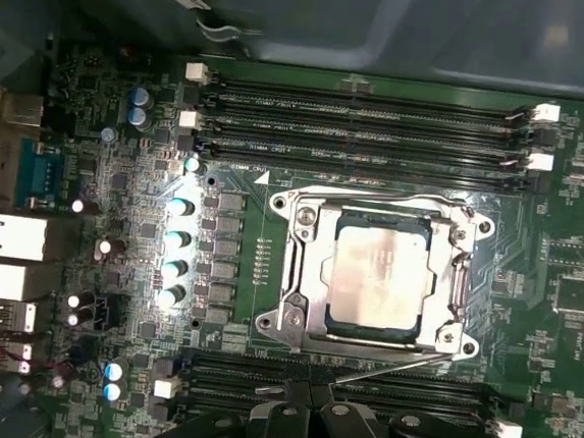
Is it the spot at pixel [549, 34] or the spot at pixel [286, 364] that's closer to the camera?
spot at pixel [549, 34]
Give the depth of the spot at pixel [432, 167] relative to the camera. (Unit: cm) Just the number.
18.8
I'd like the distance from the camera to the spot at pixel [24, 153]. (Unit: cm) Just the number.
17.8
